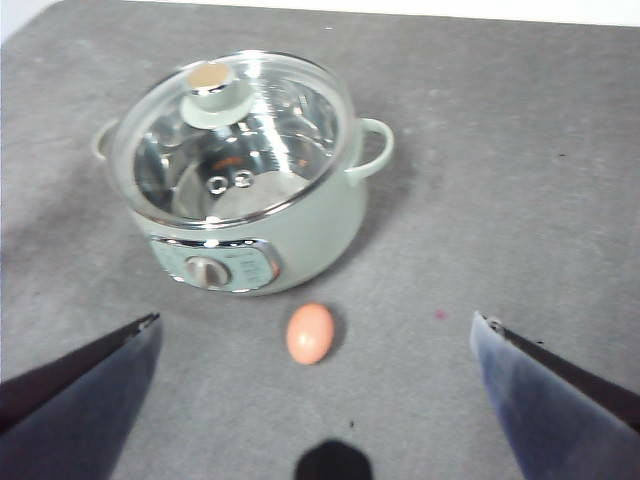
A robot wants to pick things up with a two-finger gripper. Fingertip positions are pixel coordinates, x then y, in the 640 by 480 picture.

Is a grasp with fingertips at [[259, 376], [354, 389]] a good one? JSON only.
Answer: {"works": false, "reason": "misses"}

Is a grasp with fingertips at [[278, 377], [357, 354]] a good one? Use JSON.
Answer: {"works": false, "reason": "slips"}

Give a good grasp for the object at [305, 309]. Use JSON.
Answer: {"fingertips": [[280, 340], [345, 336]]}

